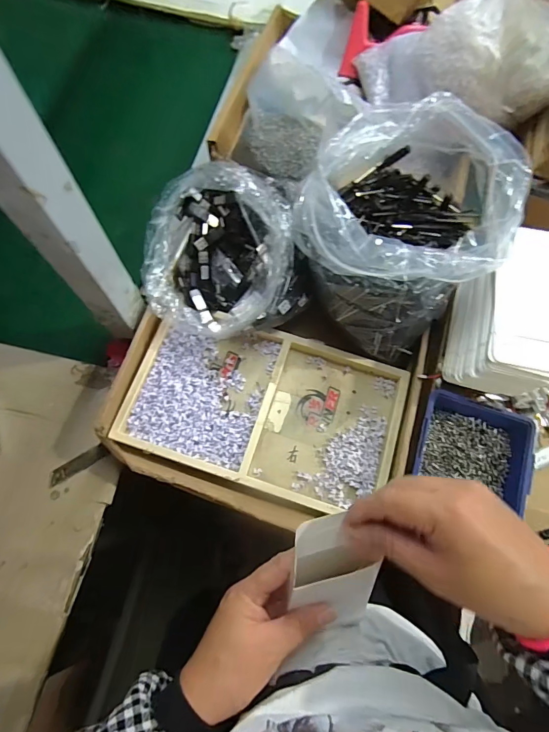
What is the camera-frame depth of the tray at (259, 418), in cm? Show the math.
Opposite edges: (136, 372), (393, 457)
Real span across the line of sight ≈ 33.8 cm
Apparent span = √((393 - 136)² + (457 - 372)²) = 271 px
Focal length ≈ 390 px
Distance from the camera = focal length × real span / apparent span = 390 × 33.8 / 271 = 48.6 cm
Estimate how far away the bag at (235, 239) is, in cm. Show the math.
Opposite edges: (222, 161), (222, 339)
Real span across the line of sight ≈ 22.2 cm
Apparent span = 339 - 161 = 178 px
Distance from the camera = focal length × real span / apparent span = 390 × 22.2 / 178 = 48.6 cm
